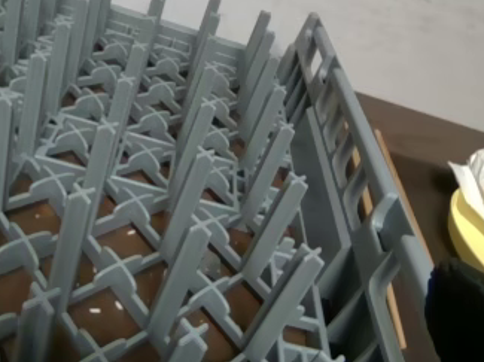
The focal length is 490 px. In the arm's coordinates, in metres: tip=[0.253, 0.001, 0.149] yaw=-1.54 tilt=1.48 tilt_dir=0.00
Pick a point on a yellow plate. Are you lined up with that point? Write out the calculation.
Yellow plate: at (478, 251)
Where the gripper would land if lowered vertically: below the picture
Gap right in the picture: about 0.297 m
Gap up in the picture: about 0.225 m
Picture right, in the arm's axes = (cos(yaw), sin(yaw)) = (cos(-1.54), sin(-1.54)) = (0.031, -1.000)
Picture up, in the arm's axes = (-sin(yaw), cos(yaw)) = (1.000, 0.031)
Move = gap right * picture right + gap up * picture up = 0.297 * (0.031, -1.000) + 0.225 * (1.000, 0.031) = (0.234, -0.290) m
Goal = tip + move = (0.253, 0.001) + (0.234, -0.290) = (0.487, -0.289) m
Distance to move = sqrt(0.234^2 + (-0.290)^2) = 0.373 m
Lined up (within 0.02 m)? 0.373 >= 0.02, so no
